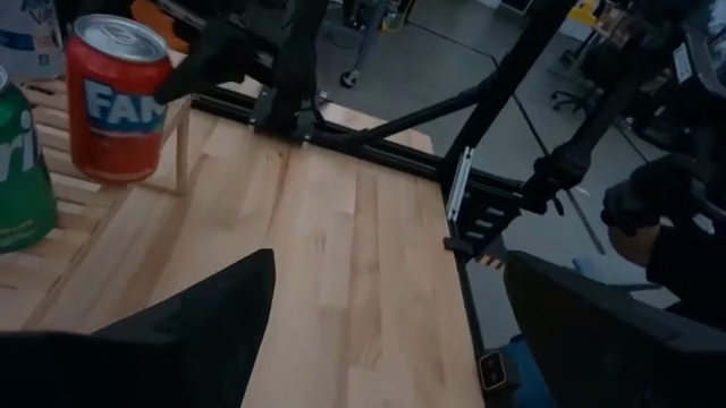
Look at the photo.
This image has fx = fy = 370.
Q: how much sideways and how much vertical for the gripper to target the slim can at pixel column 117, row 54
Use metres. Just the number. Positive means right and down.
A: (-0.175, -0.069)
Q: How big is the sideways gap from the hand to the green aluminium can at pixel column 28, row 215, and which way? Use metres. Just the number. Use signs: + is right.
A: -0.233
Q: In the approach direction, what's the distance between the fingertips and the slim can at pixel column 117, row 54? Use metres. Just the number.
A: 0.164
Q: camera to the green aluminium can at pixel column 28, row 215 distance pls
Use metres. Just the number.
A: 0.240
